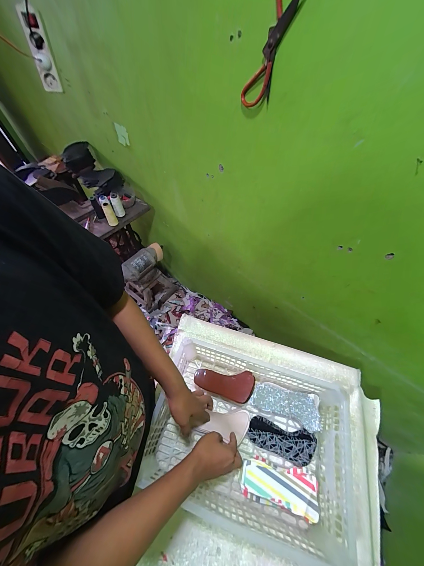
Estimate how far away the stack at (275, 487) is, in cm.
49.3
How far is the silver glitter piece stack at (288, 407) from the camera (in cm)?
57.1
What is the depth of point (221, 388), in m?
0.591
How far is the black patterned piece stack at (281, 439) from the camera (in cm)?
55.2
